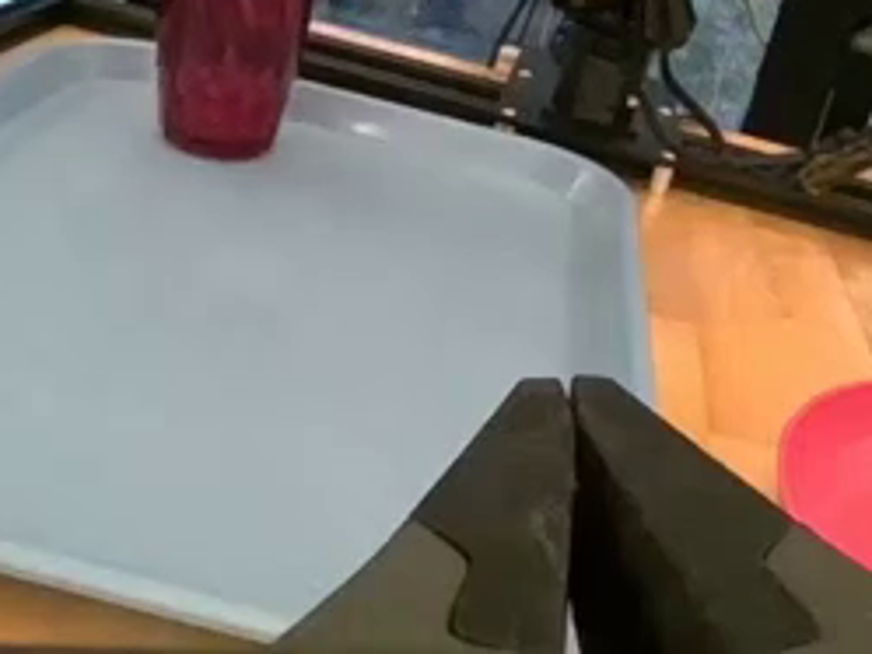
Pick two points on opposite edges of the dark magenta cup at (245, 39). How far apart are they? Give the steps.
Actual size ≈ 7.5 cm
Edge pixels: (161, 16), (299, 54)
Size in pixels = √((299 - 161)² + (54 - 16)²) = 143 px
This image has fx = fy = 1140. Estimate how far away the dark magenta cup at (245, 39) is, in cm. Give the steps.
Distance = focal length × actual size / size in pixels = 1140 × 7.5 / 143 = 59.8 cm
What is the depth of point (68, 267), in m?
0.48
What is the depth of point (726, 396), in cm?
52.7
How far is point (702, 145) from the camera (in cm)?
80.4
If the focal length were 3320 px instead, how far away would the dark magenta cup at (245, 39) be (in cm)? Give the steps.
Distance = focal length × actual size / size in pixels = 3320 × 7.5 / 143 = 174.1 cm
